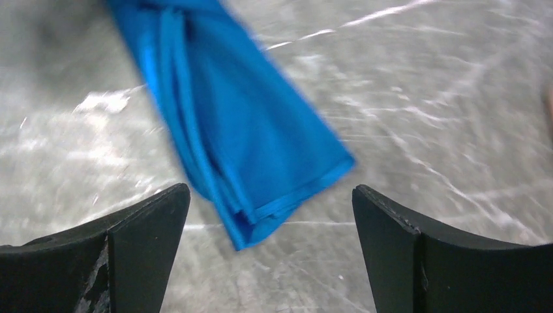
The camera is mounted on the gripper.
Q1. tool tip to the bright blue cloth napkin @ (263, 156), distance please
a. 71.6 centimeters
b. 8.6 centimeters
c. 35.3 centimeters
d. 17.4 centimeters
A1. b

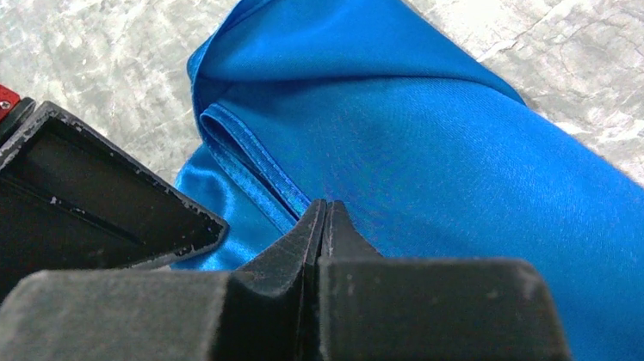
Q2. tool tip to the cloth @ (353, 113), distance please
a. 4.2 centimeters
b. 2.0 centimeters
A2. a

